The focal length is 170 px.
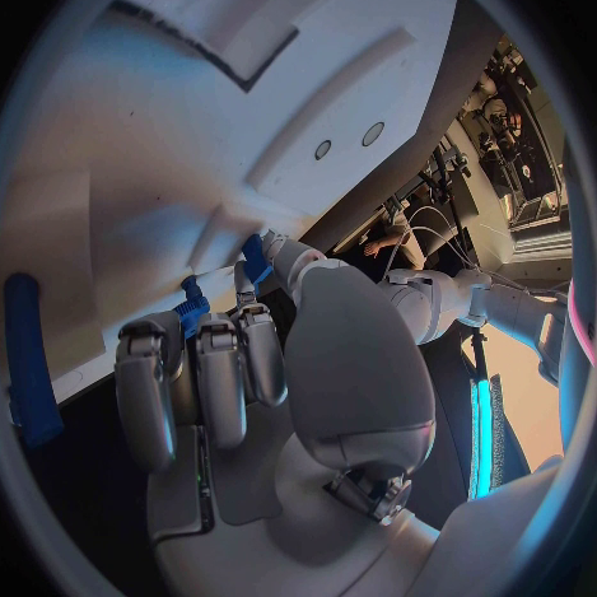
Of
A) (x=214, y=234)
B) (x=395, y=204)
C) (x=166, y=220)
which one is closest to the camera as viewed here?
(x=166, y=220)

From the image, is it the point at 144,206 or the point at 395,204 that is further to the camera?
the point at 395,204

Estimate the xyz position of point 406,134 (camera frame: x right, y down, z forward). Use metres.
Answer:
(0.123, -0.146, 0.135)

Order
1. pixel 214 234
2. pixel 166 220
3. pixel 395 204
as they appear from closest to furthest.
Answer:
pixel 166 220 < pixel 214 234 < pixel 395 204

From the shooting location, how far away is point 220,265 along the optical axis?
133 mm

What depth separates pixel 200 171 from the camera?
6.1 centimetres

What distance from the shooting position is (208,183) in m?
0.069

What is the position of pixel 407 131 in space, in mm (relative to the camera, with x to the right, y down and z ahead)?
(121, -145, 131)

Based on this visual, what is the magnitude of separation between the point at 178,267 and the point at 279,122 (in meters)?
0.101

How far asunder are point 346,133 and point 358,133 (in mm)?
14

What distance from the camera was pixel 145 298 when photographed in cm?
9.7

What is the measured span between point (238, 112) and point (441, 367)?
8.428 ft

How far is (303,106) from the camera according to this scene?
6.2 centimetres

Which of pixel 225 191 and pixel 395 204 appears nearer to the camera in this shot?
pixel 225 191

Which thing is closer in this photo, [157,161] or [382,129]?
[157,161]

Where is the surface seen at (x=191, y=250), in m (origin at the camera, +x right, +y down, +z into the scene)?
(-0.072, -0.026, 0.100)

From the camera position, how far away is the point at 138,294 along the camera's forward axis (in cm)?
8.6

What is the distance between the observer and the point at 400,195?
1044 mm

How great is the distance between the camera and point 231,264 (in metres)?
0.145

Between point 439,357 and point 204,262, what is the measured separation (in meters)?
2.681

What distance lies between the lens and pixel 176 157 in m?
0.047
